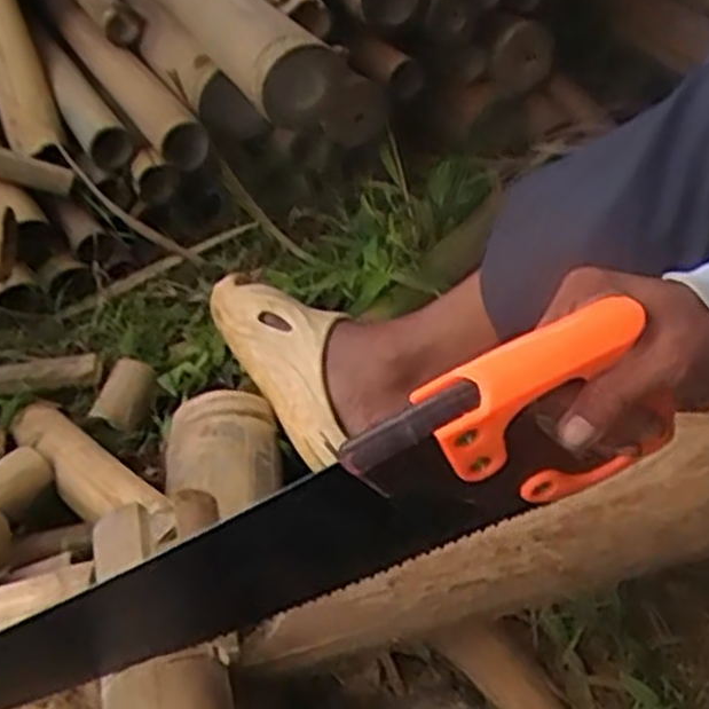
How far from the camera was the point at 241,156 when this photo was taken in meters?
0.980

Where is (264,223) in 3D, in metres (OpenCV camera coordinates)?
(-0.097, -0.141, 0.990)

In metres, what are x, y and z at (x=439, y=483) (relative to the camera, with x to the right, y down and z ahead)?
(0.040, 0.060, 0.427)

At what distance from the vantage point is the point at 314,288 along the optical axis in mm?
878

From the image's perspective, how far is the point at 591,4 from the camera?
1108 millimetres

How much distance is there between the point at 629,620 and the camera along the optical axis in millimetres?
639

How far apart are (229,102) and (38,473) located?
45.7 centimetres

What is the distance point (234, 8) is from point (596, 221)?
1.336 ft

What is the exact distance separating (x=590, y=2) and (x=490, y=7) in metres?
0.159

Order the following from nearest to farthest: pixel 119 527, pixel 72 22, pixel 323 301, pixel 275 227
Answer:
pixel 119 527, pixel 323 301, pixel 275 227, pixel 72 22

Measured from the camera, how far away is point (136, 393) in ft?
2.767

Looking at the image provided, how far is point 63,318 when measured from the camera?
954mm

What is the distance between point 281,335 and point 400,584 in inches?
11.89

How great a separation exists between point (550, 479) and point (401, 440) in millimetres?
99

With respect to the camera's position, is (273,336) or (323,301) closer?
(273,336)

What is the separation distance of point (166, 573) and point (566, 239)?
1.288 ft

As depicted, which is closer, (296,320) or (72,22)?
(296,320)

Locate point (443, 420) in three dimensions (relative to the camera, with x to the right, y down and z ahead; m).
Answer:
(0.039, 0.029, 0.399)

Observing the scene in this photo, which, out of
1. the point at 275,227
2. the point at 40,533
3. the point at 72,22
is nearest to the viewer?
the point at 40,533

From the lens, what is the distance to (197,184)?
1037mm

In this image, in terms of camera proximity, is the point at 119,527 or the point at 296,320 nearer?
the point at 119,527

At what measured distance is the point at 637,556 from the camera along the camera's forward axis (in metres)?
0.564

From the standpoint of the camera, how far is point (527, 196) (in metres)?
0.755
